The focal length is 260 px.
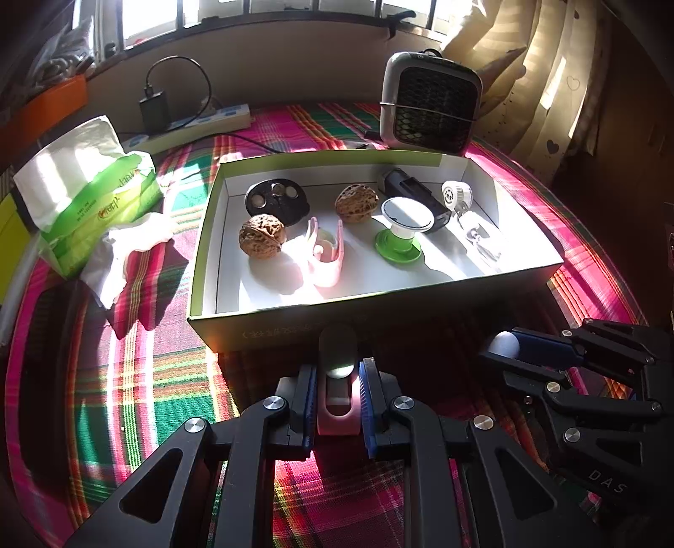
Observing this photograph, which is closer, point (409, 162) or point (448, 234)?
point (448, 234)

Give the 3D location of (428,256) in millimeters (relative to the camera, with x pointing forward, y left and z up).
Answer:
(175, -65, 21)

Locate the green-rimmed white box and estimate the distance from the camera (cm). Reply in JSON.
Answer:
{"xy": [294, 325], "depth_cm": 11.4}

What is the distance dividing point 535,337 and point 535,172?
2.927 feet

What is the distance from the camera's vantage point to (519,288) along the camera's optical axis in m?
0.148

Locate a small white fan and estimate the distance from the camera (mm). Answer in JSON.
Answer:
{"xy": [456, 198], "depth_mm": 193}

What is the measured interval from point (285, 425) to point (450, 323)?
0.114 metres

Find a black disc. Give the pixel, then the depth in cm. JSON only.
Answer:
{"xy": [276, 202], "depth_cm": 17.4}

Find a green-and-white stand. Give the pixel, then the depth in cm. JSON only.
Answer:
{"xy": [402, 235], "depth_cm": 15.7}

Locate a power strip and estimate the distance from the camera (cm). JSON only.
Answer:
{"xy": [193, 125], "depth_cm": 28.6}

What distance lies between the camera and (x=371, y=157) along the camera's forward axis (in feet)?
0.668

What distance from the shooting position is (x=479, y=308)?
5.97 inches

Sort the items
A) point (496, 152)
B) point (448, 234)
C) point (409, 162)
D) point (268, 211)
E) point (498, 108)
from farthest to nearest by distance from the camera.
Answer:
point (498, 108), point (496, 152), point (409, 162), point (448, 234), point (268, 211)

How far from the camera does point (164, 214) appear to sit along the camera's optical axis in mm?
189

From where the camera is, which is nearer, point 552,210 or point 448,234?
point 448,234

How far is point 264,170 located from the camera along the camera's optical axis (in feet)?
0.627

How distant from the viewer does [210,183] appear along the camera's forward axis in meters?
0.220

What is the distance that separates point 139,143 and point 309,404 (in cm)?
42.8

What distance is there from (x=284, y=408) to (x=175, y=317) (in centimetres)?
10.2

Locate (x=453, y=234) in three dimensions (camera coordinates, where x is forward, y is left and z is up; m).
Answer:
(0.193, -0.095, 0.043)

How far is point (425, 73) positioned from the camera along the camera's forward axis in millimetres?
196

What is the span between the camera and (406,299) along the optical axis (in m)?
0.117

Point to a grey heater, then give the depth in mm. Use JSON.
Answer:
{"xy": [429, 103], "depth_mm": 222}
